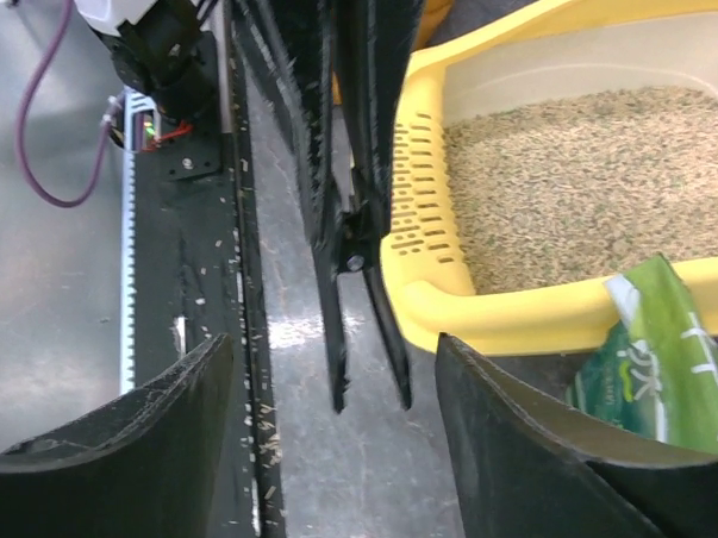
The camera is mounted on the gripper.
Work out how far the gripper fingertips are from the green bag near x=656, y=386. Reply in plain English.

Approximately 191 mm.

